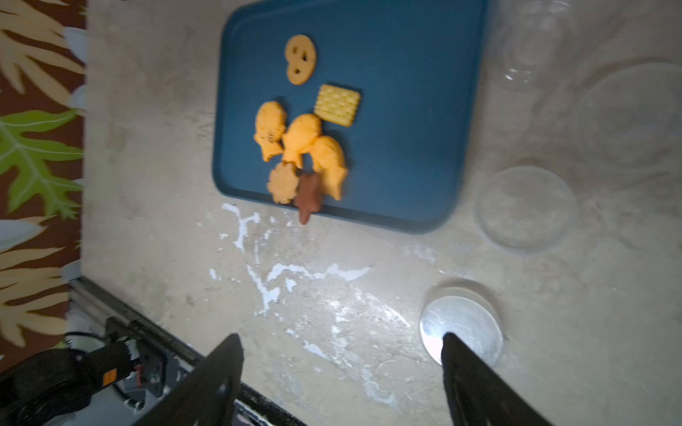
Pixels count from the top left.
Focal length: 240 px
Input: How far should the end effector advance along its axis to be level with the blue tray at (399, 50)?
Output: About 20.2 cm.
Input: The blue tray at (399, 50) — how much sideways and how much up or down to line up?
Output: 5.3 cm right; 11.4 cm up.
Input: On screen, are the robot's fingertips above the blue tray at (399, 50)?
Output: No.
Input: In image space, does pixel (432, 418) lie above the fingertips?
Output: No.
